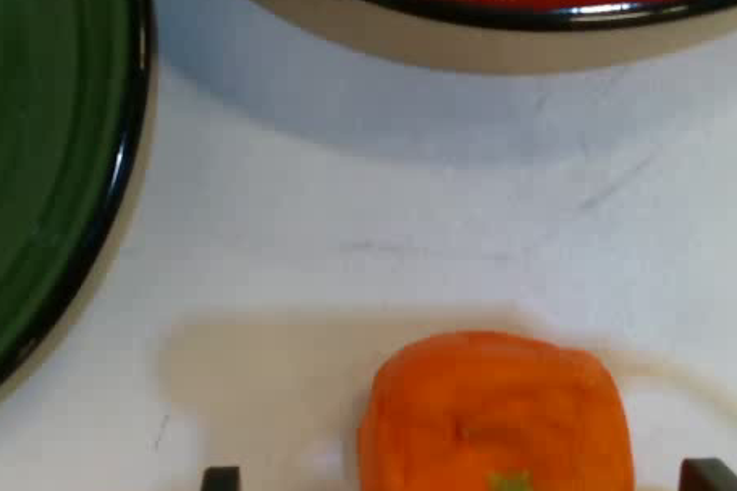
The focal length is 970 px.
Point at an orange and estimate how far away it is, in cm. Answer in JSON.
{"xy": [498, 464], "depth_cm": 19.9}
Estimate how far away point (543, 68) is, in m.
0.24
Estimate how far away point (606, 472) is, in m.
0.20
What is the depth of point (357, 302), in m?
0.25
